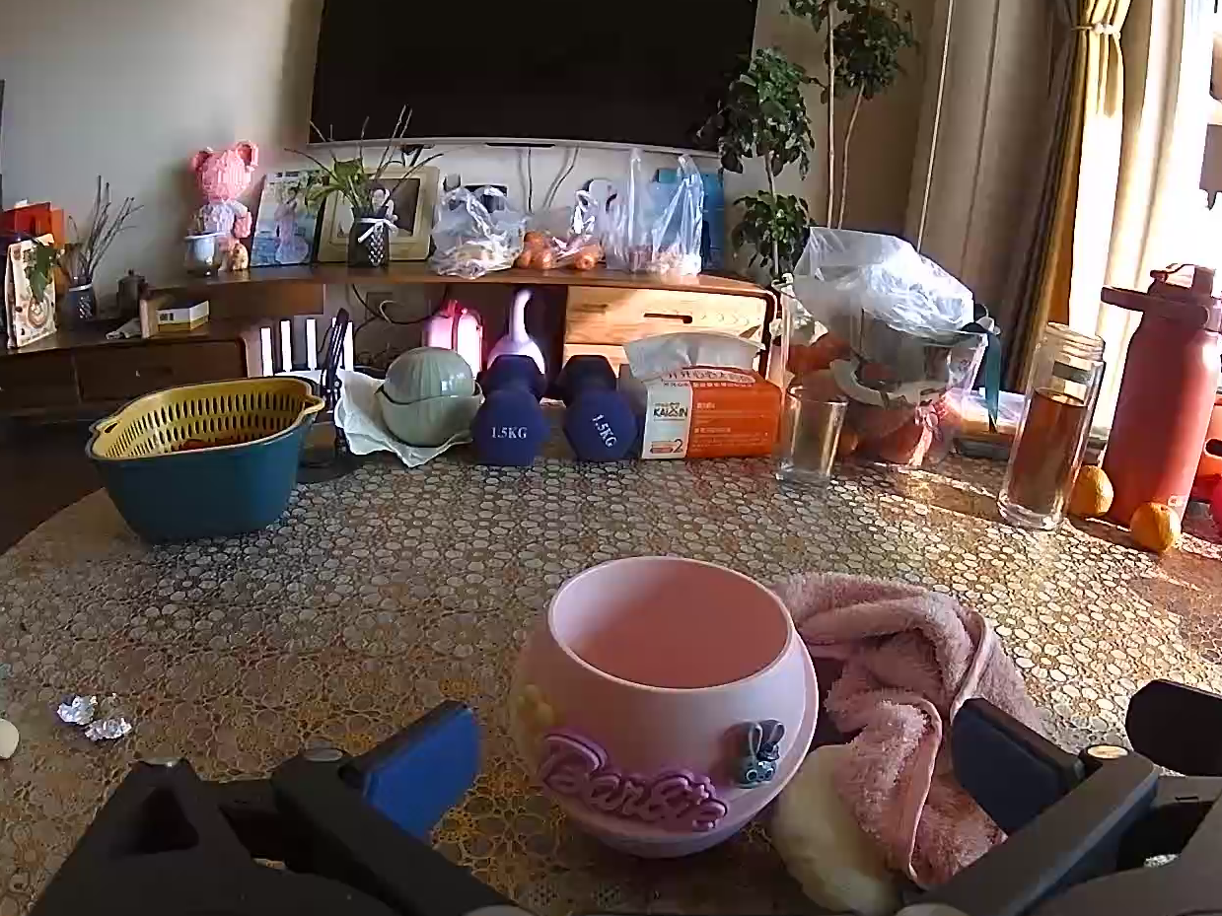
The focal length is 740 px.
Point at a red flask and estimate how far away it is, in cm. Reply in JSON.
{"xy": [1164, 387], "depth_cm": 59.4}
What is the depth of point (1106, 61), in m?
1.337
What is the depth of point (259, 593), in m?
0.385
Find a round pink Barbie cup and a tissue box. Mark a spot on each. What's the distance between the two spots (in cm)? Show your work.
Round pink Barbie cup: at (671, 713), depth ≈ 20.8 cm
Tissue box: at (710, 412), depth ≈ 63.6 cm
Offset in the image plane ≈ 15.5 cm
Depth offset = 63.6 - 20.8 = 42.8 cm
Straight-line distance = sqrt(offset in the image plane^2 + depth offset^2) = sqrt(15.5^2 + 42.8^2) = 45.5 cm
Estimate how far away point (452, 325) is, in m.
1.693
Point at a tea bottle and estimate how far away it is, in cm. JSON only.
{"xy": [1050, 432], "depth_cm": 57.5}
